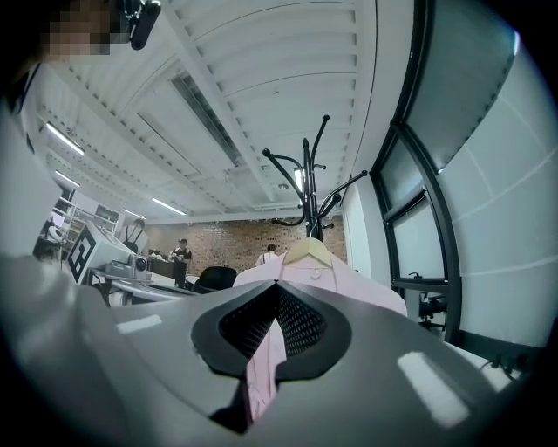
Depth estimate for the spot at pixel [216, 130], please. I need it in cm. 144.4 cm or so.
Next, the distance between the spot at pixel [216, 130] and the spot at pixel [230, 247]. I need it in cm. approx 297.2 cm
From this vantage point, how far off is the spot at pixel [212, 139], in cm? I'd say 138.4 cm.
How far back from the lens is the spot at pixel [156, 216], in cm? Approximately 458.9 cm.
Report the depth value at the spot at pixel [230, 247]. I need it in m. Depth: 3.585 m.
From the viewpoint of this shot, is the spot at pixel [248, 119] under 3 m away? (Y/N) Y.
